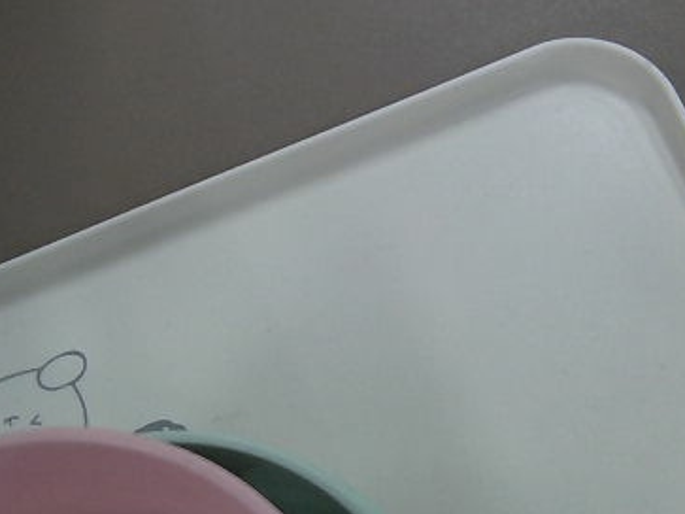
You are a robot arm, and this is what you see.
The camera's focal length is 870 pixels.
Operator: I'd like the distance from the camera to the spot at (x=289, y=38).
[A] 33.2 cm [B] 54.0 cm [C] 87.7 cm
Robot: [A] 33.2 cm
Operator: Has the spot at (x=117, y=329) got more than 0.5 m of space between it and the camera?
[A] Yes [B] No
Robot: [B] No
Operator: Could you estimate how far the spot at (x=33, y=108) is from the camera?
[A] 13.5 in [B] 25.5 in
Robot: [A] 13.5 in
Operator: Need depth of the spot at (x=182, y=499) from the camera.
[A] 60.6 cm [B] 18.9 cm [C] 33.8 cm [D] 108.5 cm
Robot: [B] 18.9 cm
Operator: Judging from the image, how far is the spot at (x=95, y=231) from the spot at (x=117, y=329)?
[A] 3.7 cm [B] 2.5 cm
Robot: [A] 3.7 cm
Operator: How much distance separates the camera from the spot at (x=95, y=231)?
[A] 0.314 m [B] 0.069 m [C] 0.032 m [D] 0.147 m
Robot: [A] 0.314 m
